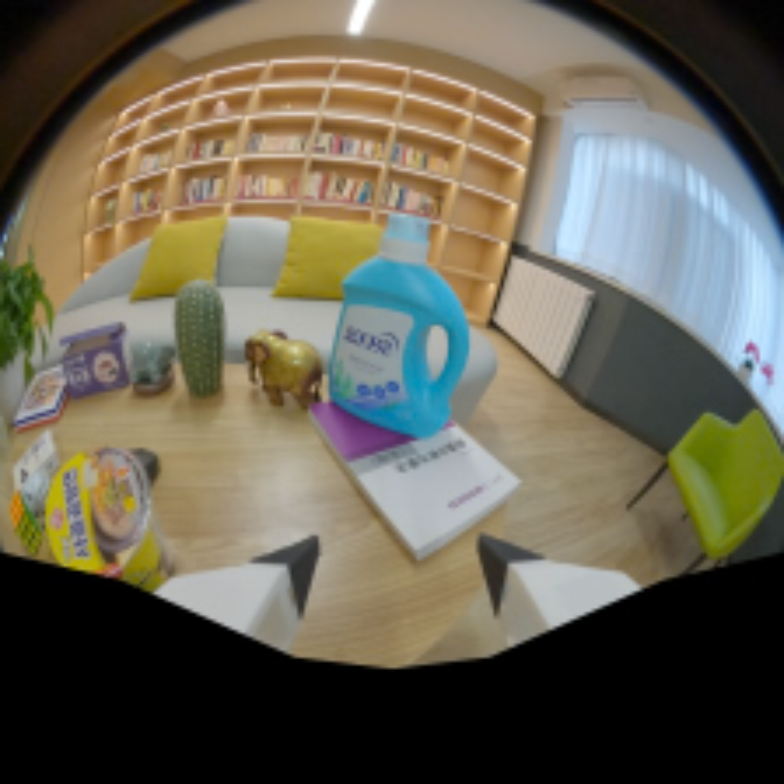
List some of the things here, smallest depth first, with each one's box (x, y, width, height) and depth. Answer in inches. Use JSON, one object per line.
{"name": "white and purple book", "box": [308, 402, 214, 158], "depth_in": 13.6}
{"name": "green cactus", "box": [175, 280, 49, 116], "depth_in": 13.8}
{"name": "blue detergent bottle", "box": [329, 214, 140, 224], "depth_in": 15.2}
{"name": "golden elephant figurine", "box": [245, 329, 77, 81], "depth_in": 16.3}
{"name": "yellow pillow", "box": [130, 217, 98, 84], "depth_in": 36.4}
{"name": "yellow pillow", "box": [273, 217, 109, 81], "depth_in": 42.0}
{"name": "light gray sofa", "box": [42, 217, 455, 207], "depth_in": 43.9}

